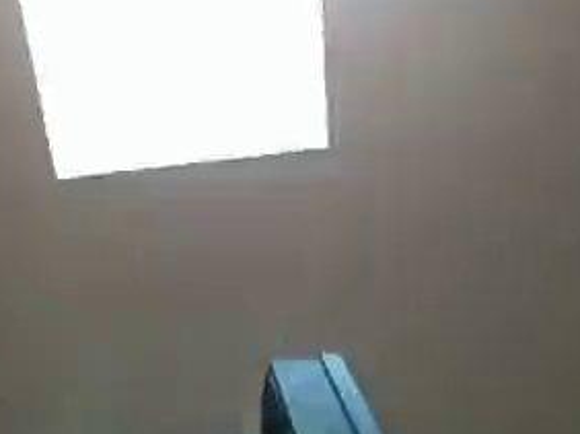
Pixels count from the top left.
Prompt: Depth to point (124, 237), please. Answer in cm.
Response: Its depth is about 62.9 cm.

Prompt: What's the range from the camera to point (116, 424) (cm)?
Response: Roughly 72.0 cm.

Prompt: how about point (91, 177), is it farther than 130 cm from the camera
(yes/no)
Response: no

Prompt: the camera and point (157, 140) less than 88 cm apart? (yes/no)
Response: yes

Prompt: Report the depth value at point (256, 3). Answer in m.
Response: Approximately 0.555 m.

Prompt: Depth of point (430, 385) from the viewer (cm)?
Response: Its depth is about 74.6 cm.

